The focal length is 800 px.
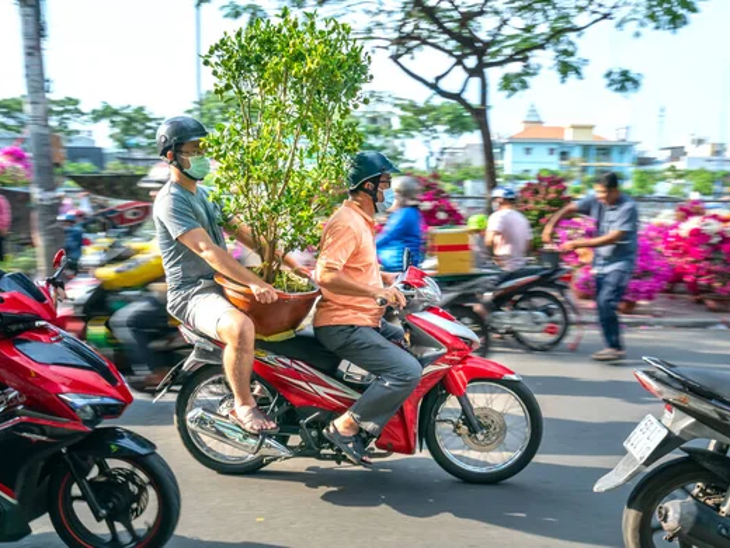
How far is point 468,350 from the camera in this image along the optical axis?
4.31 metres

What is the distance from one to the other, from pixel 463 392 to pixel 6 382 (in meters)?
2.26

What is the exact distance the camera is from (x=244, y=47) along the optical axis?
417cm

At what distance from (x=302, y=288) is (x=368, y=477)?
1135mm

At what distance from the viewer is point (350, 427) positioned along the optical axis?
4.15 metres

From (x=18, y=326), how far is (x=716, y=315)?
8.51 m

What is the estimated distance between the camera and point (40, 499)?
11.1 feet

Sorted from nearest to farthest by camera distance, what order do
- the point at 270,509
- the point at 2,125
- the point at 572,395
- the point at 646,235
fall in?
the point at 270,509, the point at 572,395, the point at 646,235, the point at 2,125

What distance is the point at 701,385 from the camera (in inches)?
118

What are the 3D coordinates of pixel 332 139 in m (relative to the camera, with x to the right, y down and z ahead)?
(-0.18, -0.73, 4.37)

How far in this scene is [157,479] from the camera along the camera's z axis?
3.32 meters

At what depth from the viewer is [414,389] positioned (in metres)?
4.21

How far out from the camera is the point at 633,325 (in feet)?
30.3

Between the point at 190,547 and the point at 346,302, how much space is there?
1.41 metres

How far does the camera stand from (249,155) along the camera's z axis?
4192mm

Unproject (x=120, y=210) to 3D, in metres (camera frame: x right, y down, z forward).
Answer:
(-3.51, -0.91, 11.56)

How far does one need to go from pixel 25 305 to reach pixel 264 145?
1.48 metres

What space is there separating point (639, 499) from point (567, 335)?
17.2ft

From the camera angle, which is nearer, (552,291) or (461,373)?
(461,373)

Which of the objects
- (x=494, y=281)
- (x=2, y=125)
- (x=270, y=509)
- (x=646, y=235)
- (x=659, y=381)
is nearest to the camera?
(x=659, y=381)

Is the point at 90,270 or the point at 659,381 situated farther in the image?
the point at 90,270

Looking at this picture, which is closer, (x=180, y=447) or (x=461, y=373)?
(x=461, y=373)

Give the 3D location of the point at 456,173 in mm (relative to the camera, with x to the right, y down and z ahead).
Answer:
(2723, -2970, 23643)
